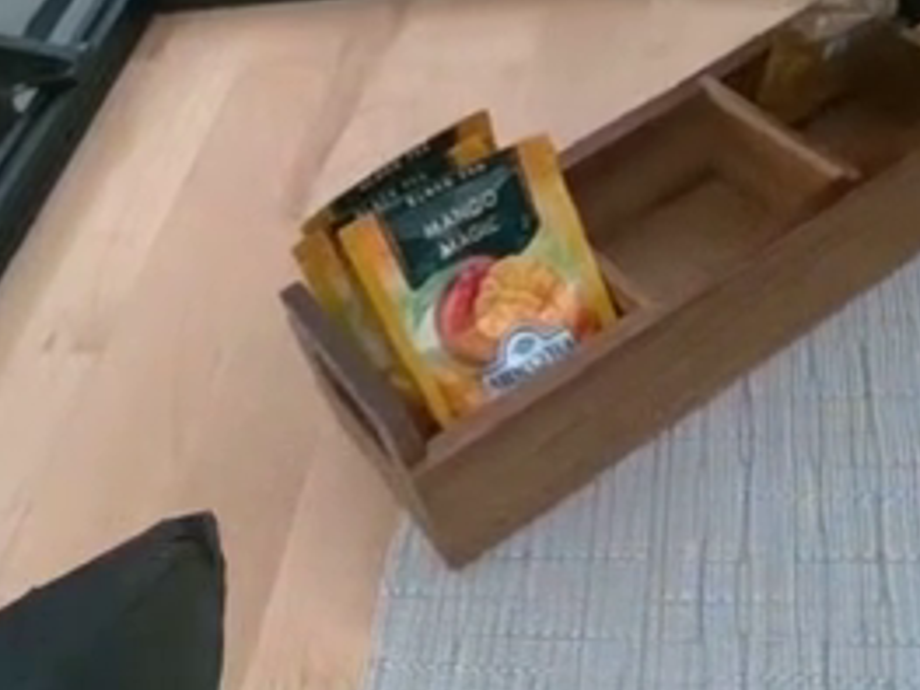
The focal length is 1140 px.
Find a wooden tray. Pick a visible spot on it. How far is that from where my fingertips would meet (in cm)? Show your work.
Where the fingertips would meet: pixel (597, 535), depth ≈ 11.0 cm
Wooden tray: pixel (806, 236), depth ≈ 33.3 cm
Ahead = object depth - fingertip depth = 33.3 - 11.0 = 22.3 cm
Right of the fingertips ≈ 8.2 cm
Down from the fingertips ≈ -4.9 cm
Total distance = √(ahead² + right² + down²) = √(22.3² + 8.2² + (-4.9)²) = 24.3 cm
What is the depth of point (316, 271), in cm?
30.3
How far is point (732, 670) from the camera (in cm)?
29.1
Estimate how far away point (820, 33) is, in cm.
36.7
